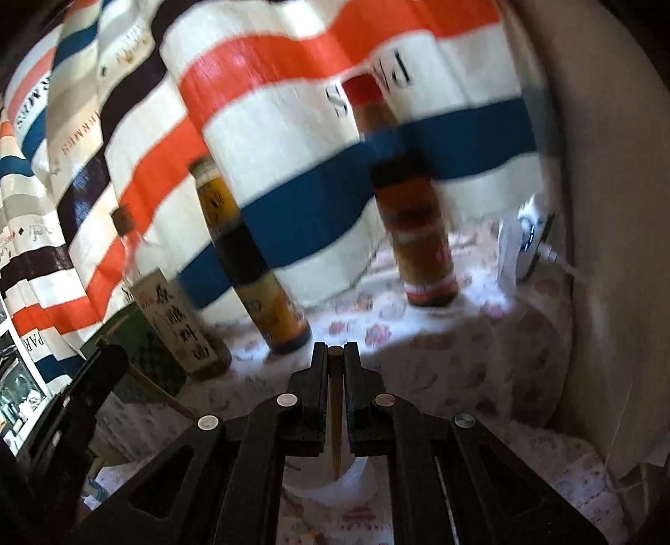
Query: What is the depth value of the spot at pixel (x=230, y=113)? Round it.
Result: About 6 in from the camera.
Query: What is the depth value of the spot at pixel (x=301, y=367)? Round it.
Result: About 11 in from the camera.
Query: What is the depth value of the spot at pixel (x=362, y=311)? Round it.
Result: About 12 in from the camera.
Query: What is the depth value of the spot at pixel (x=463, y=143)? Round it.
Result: About 7 in from the camera.
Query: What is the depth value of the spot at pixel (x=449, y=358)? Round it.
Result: About 10 in from the camera.
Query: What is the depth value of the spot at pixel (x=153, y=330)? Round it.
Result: About 12 in from the camera.
